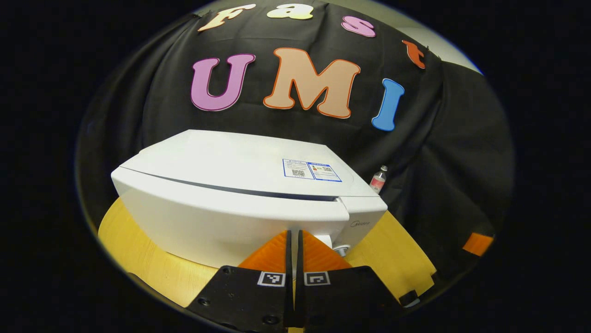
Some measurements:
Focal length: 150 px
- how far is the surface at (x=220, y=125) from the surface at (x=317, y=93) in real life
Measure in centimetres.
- 41.4 centimetres.
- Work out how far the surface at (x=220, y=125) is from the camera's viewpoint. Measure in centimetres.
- 53.3 centimetres.
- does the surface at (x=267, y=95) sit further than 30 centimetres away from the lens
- Yep.
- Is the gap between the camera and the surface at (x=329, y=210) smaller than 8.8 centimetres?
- Nope.
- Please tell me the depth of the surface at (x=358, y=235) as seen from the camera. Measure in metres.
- 0.177 metres.
